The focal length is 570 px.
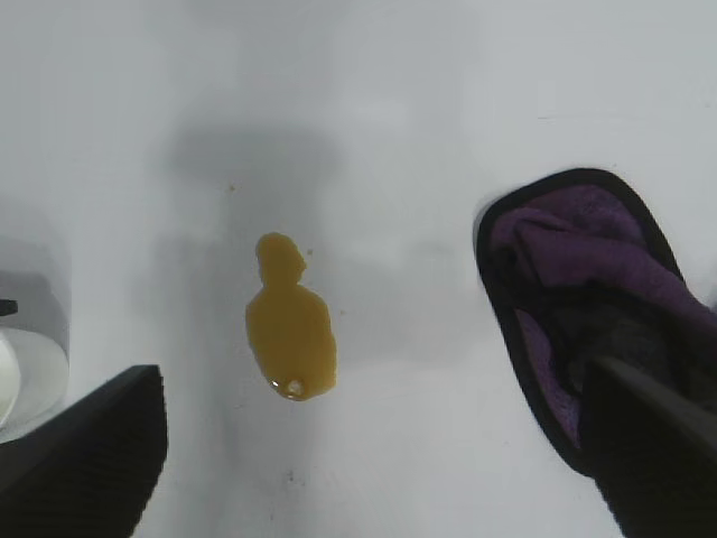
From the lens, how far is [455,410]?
0.27m

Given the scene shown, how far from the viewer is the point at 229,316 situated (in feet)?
1.00

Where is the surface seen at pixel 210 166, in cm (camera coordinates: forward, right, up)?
(32.0, -8.5, 5.0)

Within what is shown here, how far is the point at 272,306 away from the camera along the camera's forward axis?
0.967 feet

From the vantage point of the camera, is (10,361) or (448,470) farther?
(10,361)

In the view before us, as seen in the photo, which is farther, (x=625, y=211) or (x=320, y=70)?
(x=320, y=70)

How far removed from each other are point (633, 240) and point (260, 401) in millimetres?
191

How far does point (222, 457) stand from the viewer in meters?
0.29

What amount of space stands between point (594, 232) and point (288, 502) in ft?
0.63

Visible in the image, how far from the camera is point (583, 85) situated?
0.894ft

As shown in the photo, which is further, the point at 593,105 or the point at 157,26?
the point at 157,26

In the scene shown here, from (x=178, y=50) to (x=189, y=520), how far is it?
0.26 meters

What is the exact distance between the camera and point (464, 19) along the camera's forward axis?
11.53 inches

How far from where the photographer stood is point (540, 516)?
249 mm

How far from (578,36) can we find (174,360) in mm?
261

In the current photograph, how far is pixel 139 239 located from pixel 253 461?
0.453 feet

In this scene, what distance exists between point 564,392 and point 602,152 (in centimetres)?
11.0

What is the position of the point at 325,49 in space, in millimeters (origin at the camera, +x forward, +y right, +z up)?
(312, -20, 112)

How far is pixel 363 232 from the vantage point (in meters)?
0.29

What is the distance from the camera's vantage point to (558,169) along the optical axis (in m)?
0.27

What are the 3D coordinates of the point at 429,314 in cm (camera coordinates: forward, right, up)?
(27.5, 3.2, -2.8)
